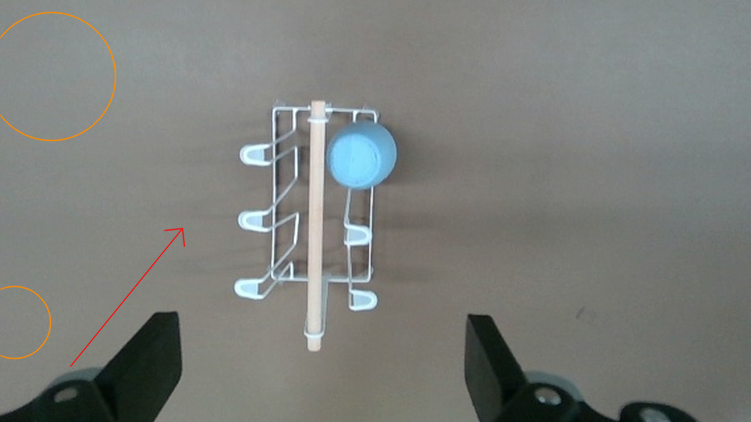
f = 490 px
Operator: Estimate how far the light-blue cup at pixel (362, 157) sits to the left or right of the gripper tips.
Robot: right: 1.9 centimeters
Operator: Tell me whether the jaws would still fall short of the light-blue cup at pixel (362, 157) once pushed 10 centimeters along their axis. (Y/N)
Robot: Y
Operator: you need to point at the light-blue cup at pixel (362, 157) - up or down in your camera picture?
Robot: up
